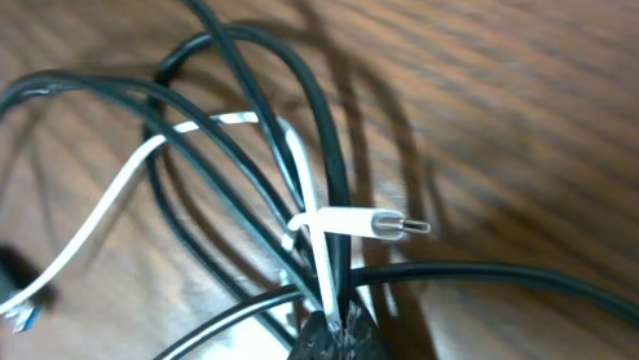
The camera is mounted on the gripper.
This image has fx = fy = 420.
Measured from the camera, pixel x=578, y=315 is 10 cm away.
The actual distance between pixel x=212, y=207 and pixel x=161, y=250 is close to 3 cm.
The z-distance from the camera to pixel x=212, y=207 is 14 cm.
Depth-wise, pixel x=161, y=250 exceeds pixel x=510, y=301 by 4 cm.
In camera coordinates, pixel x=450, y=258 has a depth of 11 cm.
